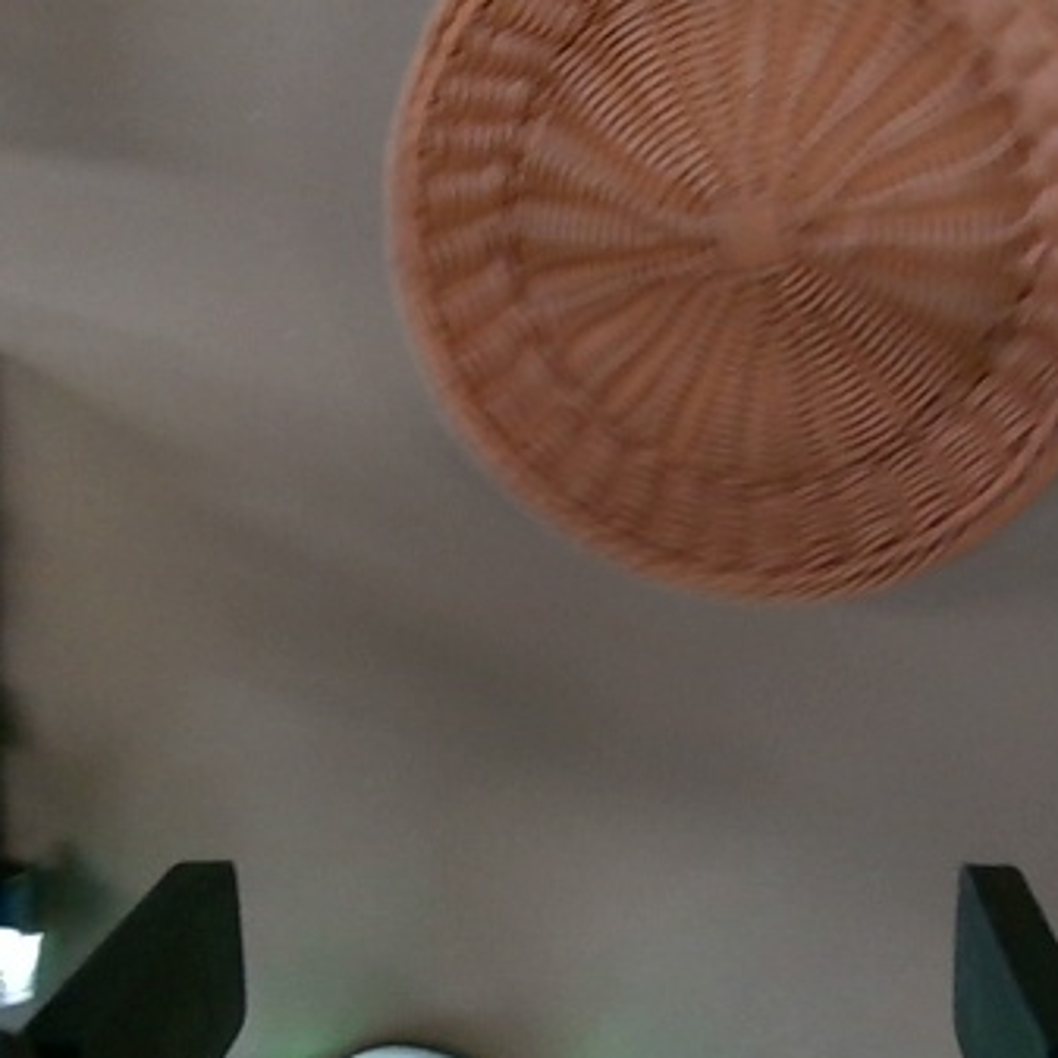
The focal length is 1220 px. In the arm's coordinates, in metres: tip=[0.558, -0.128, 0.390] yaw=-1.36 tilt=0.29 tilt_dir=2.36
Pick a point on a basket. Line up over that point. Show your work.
Basket: at (770, 202)
Where the gripper would land: (880, 341)
Error right in the image ≈ -0.047 m
Error up in the image ≈ 0.057 m
Image right, in the arm's axes = (cos(yaw), sin(yaw)) = (cos(-1.36), sin(-1.36)) = (0.209, -0.978)
Image up, in the arm's axes = (-sin(yaw), cos(yaw)) = (0.978, 0.209)
Move = error right × image right + error up × image up = -0.047 × (0.209, -0.978) + 0.057 × (0.978, 0.209) = (0.046, 0.058) m
Target = tip + move = (0.558, -0.128) + (0.046, 0.058) = (0.604, -0.070) m
Length of the move = √(0.046² + 0.058²) = 0.074 m
Lined up before the move (within 0.02 m)? 0.074 ≥ 0.02, so no
